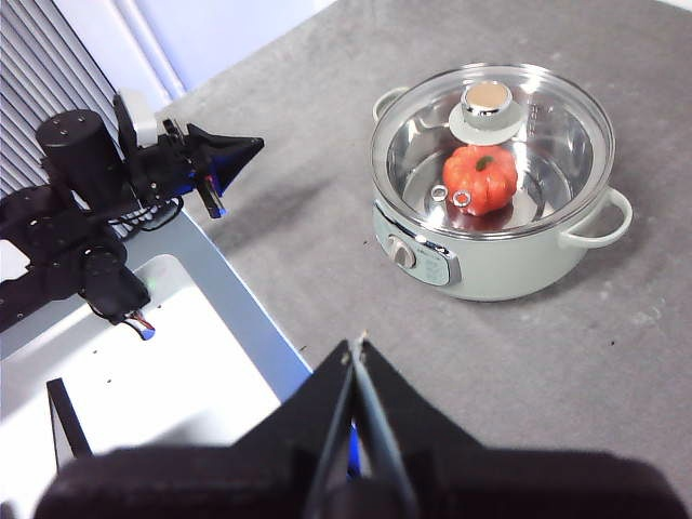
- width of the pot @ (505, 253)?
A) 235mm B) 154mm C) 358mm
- A
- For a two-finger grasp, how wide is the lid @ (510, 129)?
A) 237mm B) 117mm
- A
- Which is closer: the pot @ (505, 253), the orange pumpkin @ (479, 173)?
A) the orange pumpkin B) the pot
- B
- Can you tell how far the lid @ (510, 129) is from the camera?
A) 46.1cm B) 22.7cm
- A
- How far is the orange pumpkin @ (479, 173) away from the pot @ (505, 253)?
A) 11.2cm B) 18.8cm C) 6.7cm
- A
